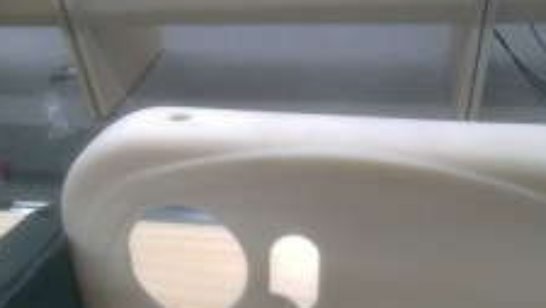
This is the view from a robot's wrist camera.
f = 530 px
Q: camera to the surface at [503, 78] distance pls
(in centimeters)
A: From where the picture was taken, the surface at [503, 78] is about 180.3 centimeters away.
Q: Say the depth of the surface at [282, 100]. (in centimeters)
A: The surface at [282, 100] is at a depth of 187.6 centimeters.
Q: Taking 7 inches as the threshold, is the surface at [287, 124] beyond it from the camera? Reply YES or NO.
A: NO
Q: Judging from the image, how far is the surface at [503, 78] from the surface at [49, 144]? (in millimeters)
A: As the crow flies, the surface at [503, 78] to the surface at [49, 144] is 1530 millimeters.
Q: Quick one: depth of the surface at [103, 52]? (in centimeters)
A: The distance between the lens and the surface at [103, 52] is 175.5 centimeters.
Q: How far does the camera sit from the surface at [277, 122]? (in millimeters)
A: The surface at [277, 122] sits 72 millimeters from the camera.
